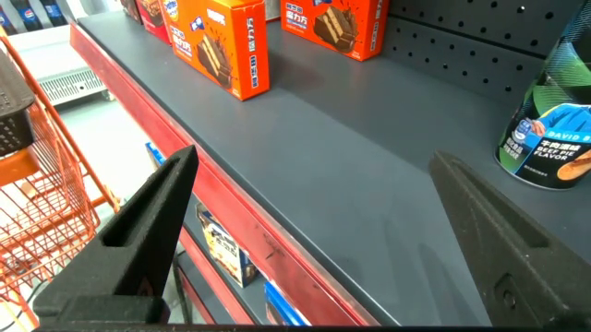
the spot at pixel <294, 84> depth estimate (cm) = 37.1
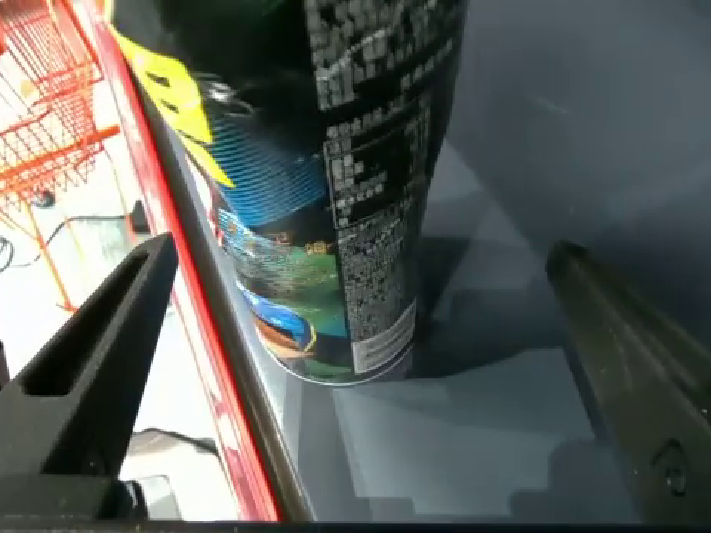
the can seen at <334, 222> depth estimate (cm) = 9.8
